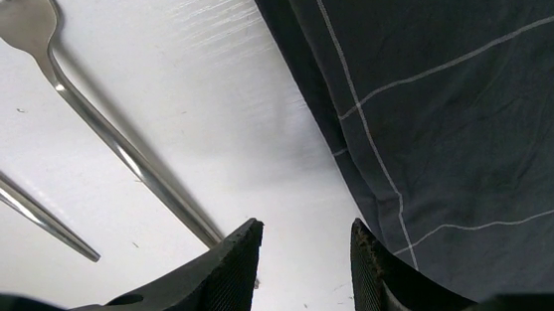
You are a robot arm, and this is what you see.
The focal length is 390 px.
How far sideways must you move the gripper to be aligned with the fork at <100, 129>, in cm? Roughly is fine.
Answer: 8 left
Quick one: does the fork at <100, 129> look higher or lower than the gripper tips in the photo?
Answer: higher
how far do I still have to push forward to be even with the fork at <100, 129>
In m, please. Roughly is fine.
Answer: 0.04
